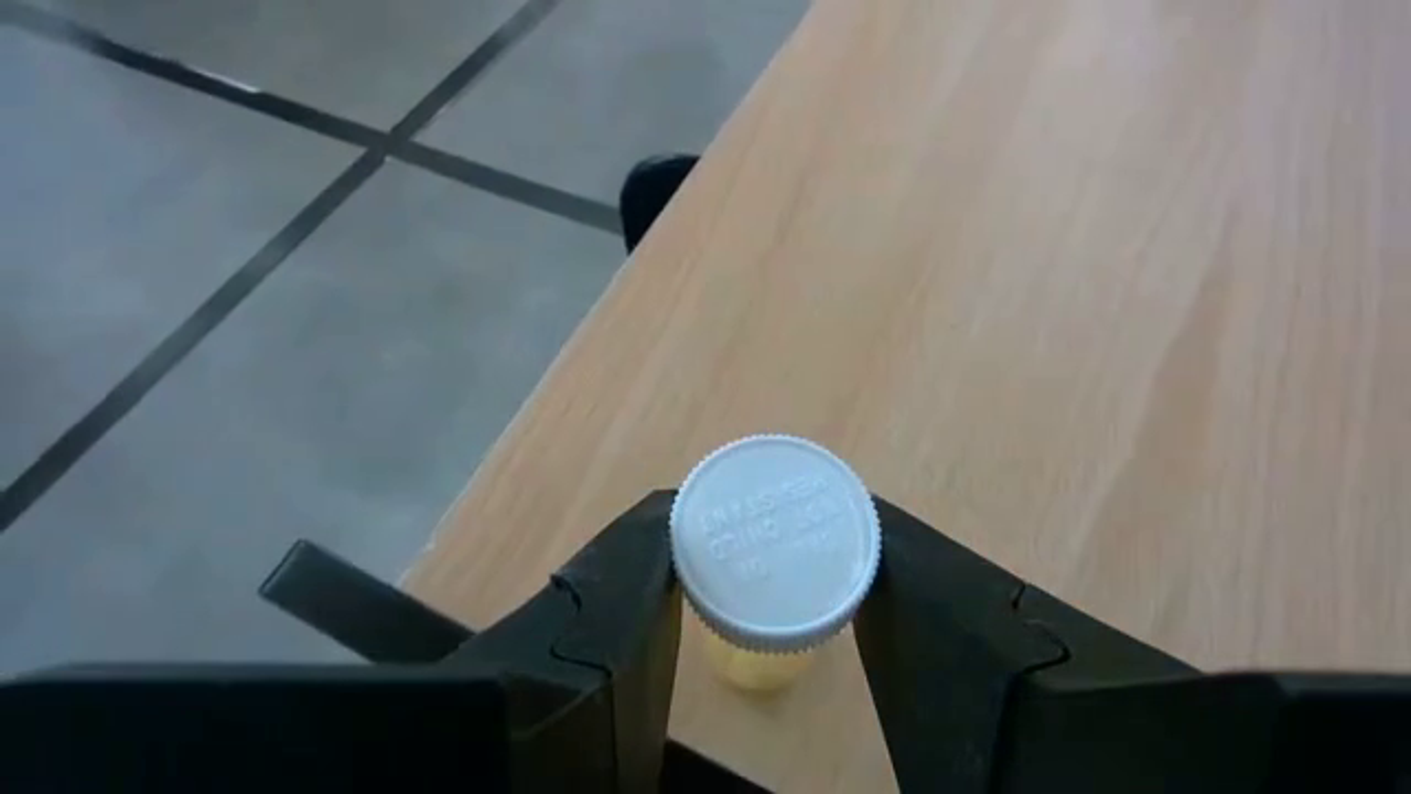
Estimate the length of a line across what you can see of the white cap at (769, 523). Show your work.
Real size ≈ 2.7 cm
Opposite edges: (742, 439), (810, 644)
Size in the image = √((810 - 742)² + (644 - 439)²) = 216 px
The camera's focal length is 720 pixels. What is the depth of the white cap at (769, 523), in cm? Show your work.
Distance from the camera = focal length × real size / size in the image = 720 × 2.7 / 216 = 9.0 cm
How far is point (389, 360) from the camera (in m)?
1.401
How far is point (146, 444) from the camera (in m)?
1.335
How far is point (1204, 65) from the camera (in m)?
0.225
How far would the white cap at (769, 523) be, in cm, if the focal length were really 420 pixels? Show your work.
Distance from the camera = focal length × real size / size in the image = 420 × 2.7 / 216 = 5.2 cm
